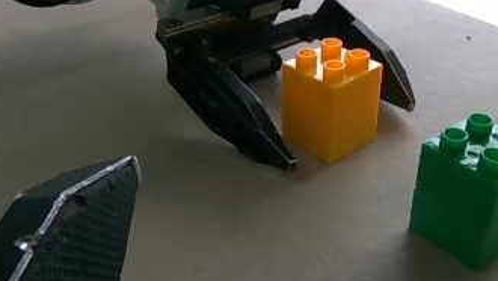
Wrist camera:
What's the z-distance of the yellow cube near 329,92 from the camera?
Approx. 24.8 centimetres
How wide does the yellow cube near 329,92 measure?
Approx. 4.3 centimetres
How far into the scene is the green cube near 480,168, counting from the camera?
Approx. 19.4 centimetres
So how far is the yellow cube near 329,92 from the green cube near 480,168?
Approx. 7.5 centimetres
